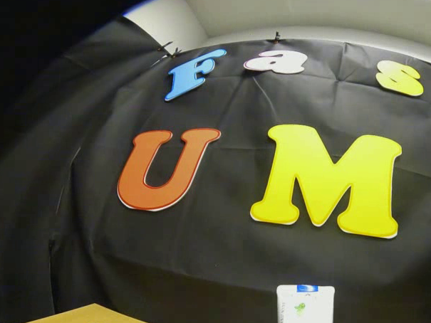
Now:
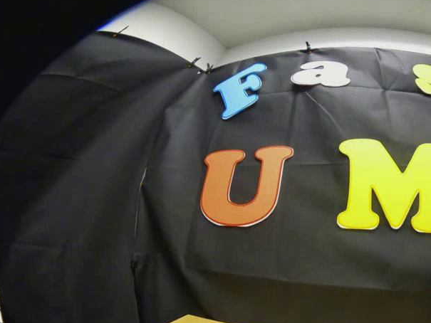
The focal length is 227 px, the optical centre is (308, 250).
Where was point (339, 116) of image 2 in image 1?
[279, 101]
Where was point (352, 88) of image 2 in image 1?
[304, 76]
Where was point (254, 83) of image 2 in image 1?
[207, 67]
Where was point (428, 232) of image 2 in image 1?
[357, 233]
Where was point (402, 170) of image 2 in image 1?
[335, 161]
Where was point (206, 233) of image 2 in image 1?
[116, 216]
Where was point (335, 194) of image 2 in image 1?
[254, 182]
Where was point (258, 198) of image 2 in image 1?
[172, 181]
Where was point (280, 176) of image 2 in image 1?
[199, 159]
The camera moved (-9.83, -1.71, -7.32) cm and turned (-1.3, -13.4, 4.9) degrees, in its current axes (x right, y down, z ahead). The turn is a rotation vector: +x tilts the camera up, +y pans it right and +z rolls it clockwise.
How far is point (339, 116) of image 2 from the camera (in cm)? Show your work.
Same point in image 1: (279, 101)
Lens distortion: too large to triangulate
Estimated depth ≈ 59.2 cm
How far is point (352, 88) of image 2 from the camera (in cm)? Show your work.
Same point in image 1: (304, 76)
Lens distortion: too large to triangulate
Estimated depth ≈ 58.7 cm
